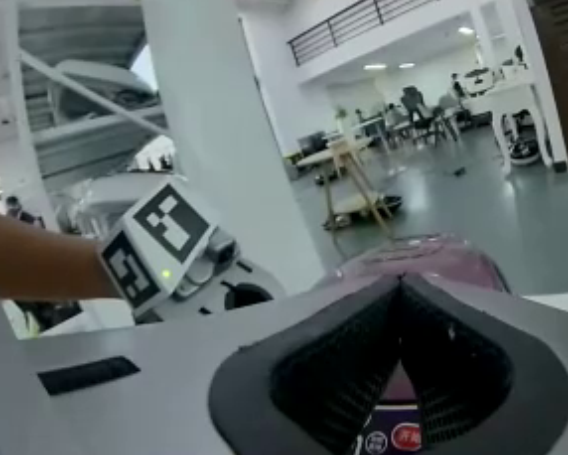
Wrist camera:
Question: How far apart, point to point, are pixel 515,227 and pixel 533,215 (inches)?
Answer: about 6.1in

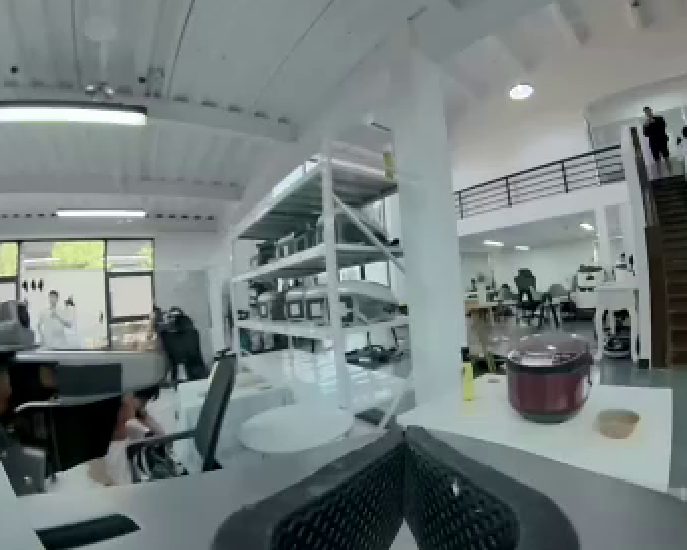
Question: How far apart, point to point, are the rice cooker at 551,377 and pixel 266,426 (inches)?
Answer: about 45.4in

